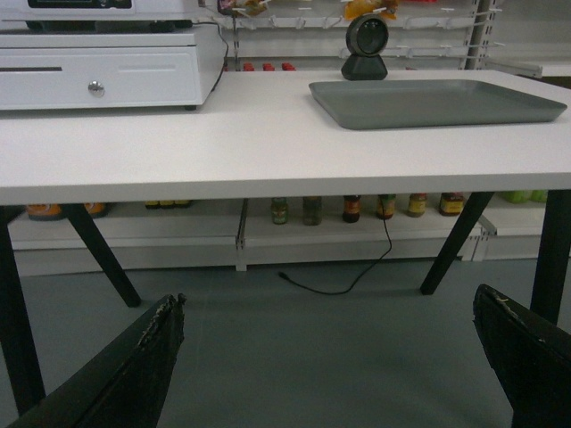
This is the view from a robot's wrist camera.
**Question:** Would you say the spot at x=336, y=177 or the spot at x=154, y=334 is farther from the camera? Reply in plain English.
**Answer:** Between the spot at x=336, y=177 and the spot at x=154, y=334, the object deeper in the scene is the spot at x=336, y=177.

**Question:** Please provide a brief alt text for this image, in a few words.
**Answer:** White counter in a shop-like setting

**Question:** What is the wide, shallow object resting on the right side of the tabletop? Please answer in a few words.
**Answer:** A grey tray

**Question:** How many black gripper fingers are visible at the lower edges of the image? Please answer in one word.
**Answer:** Two

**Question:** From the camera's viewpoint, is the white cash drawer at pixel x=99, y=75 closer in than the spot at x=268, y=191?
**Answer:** No

